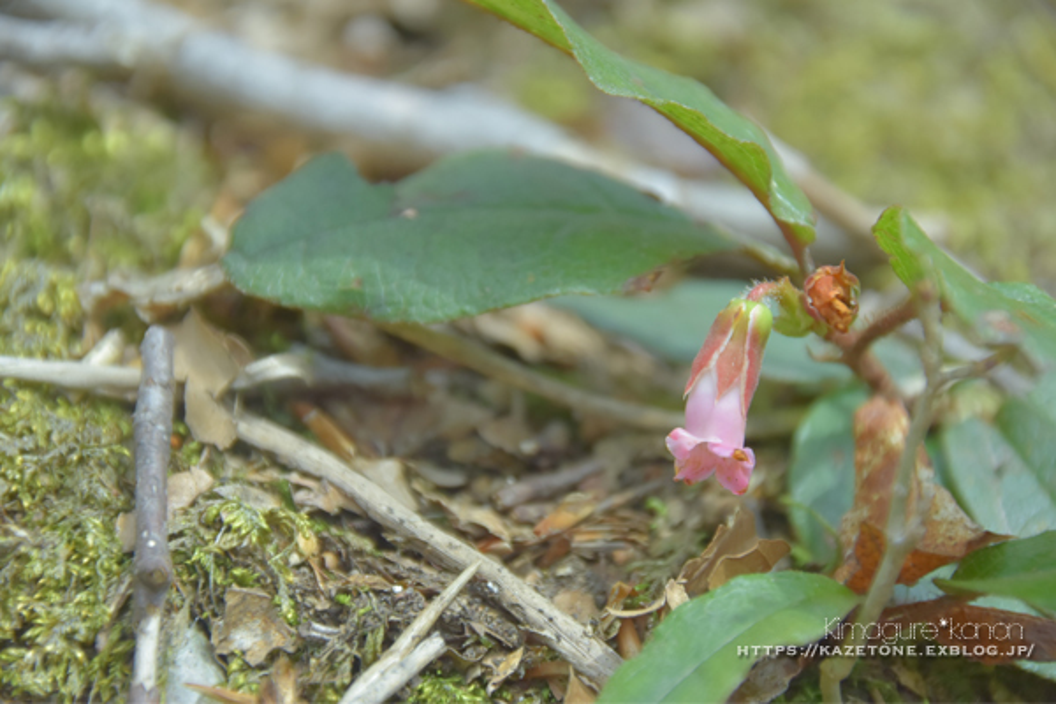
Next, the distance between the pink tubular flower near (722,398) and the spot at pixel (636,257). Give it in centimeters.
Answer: 2.2 cm
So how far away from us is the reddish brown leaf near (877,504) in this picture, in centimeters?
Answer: 9.5 cm
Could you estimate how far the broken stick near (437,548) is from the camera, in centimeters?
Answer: 9.3 cm
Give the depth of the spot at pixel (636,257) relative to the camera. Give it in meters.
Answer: 0.104 m
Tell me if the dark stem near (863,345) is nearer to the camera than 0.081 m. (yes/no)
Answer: no
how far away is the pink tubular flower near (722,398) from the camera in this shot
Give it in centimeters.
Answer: 8.7 cm
